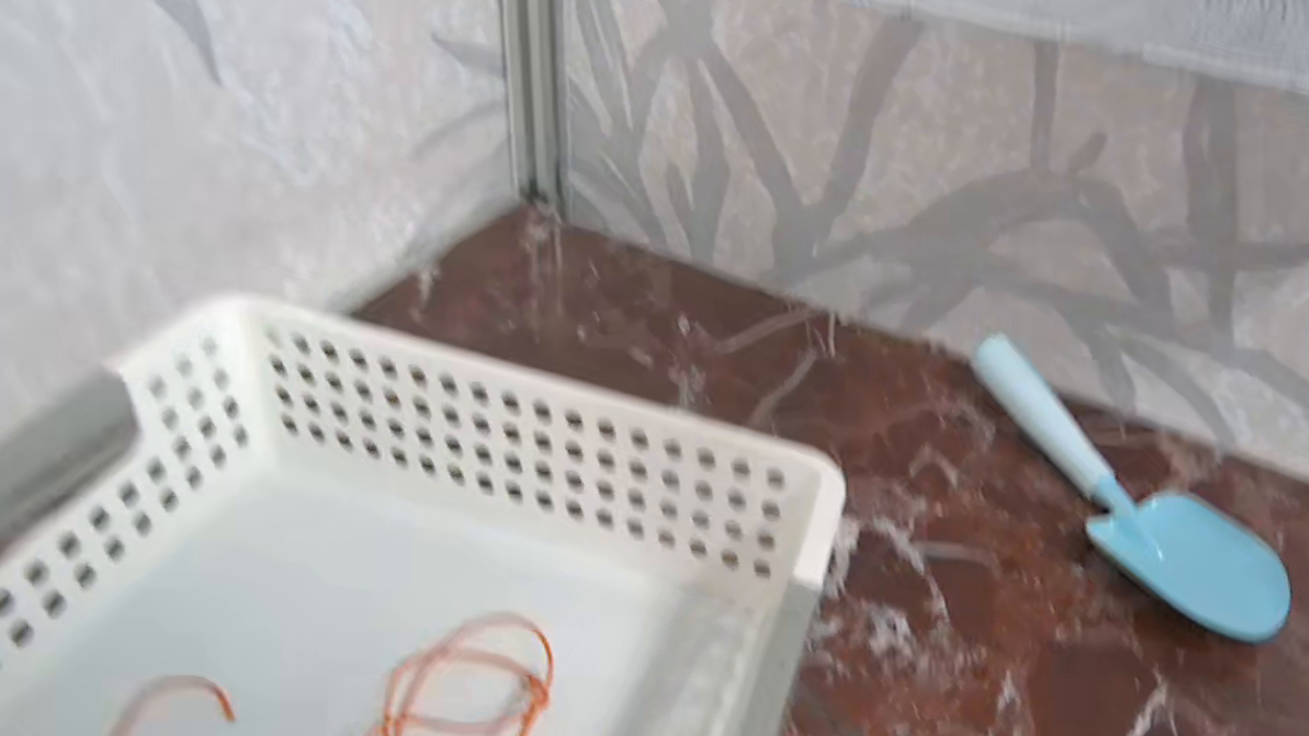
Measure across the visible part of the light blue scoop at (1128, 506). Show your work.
Actual span ≈ 17.7 cm
Edges: (994, 400), (1282, 628)
Span in pixels = √((1282 − 994)² + (628 − 400)²) = 367 px
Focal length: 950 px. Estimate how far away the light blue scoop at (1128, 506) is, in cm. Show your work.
Depth = focal length × actual span / span in pixels = 950 × 17.7 / 367 = 45.8 cm
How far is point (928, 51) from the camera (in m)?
0.596
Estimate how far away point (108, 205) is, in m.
0.473
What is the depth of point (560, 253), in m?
0.652
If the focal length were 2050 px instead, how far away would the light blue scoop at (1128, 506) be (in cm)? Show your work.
Depth = focal length × actual span / span in pixels = 2050 × 17.7 / 367 = 98.9 cm
